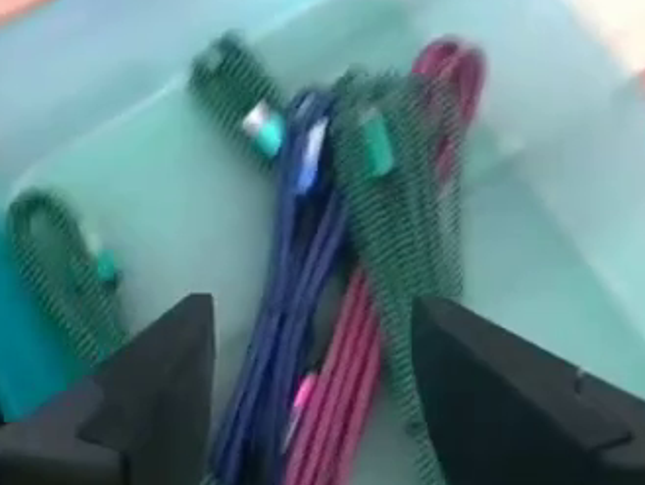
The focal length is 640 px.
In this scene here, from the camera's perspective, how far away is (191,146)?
236 millimetres

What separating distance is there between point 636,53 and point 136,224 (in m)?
0.200

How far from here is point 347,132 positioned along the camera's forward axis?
0.205 m

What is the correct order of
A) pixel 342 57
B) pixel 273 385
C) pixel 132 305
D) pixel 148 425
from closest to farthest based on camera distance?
pixel 148 425
pixel 273 385
pixel 132 305
pixel 342 57

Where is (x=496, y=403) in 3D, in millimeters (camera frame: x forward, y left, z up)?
(79, -21, -19)

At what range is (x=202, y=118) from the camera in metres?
0.238

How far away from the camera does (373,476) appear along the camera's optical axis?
0.214 metres

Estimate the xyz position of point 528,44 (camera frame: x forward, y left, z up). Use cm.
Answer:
(25.0, -7.9, 7.7)

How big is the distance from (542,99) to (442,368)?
0.179 m

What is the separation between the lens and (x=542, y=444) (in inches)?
2.77

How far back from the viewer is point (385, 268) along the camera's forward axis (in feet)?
0.666

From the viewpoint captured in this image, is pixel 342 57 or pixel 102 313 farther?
pixel 342 57

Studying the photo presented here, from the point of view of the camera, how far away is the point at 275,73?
0.243 meters

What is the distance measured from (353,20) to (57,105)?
0.119 meters

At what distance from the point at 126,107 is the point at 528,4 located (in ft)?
0.532

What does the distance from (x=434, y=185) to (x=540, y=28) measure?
9.2cm

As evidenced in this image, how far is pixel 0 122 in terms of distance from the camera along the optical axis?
21.4 centimetres

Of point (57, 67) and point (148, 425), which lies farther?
point (57, 67)

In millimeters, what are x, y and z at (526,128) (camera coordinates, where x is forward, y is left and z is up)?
(244, -76, 43)

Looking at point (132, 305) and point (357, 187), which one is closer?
point (357, 187)

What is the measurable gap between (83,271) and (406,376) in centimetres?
11.1

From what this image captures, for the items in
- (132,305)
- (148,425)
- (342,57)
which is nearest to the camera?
(148,425)

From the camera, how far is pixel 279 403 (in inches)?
7.83
